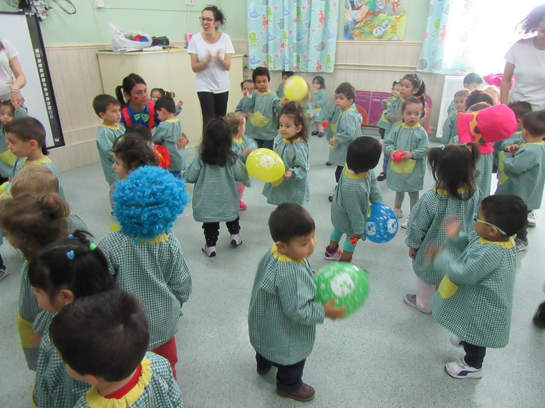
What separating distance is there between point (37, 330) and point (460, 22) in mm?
5086

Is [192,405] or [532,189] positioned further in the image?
[532,189]

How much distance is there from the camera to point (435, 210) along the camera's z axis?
178 cm

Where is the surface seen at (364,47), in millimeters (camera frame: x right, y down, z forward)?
(1249, -2122, 5121)

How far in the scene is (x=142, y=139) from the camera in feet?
6.62

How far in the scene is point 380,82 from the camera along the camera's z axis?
5195 mm

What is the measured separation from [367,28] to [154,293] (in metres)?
4.84

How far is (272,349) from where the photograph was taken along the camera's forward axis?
1329mm

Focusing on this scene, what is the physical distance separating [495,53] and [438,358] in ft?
13.5

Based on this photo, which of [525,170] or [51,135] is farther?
[51,135]

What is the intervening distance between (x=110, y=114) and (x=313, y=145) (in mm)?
2843

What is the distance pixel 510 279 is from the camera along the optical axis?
139 cm

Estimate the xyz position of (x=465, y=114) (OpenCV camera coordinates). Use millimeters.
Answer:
(1137, -526, 2225)

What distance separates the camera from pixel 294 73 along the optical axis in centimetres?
542

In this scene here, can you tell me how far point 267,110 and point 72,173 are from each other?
2183 millimetres

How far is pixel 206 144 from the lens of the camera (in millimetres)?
2158

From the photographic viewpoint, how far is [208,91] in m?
3.47

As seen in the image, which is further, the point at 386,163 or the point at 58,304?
the point at 386,163

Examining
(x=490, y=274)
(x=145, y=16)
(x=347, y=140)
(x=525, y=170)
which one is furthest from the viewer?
(x=145, y=16)

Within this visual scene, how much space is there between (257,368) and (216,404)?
0.22 m

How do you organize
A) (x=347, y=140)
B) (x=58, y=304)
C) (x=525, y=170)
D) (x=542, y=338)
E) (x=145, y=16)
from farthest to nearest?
(x=145, y=16) > (x=347, y=140) > (x=525, y=170) > (x=542, y=338) > (x=58, y=304)

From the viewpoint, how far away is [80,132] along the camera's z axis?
13.4 feet

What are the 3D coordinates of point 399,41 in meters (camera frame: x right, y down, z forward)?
(1.63, -2.11, 4.89)
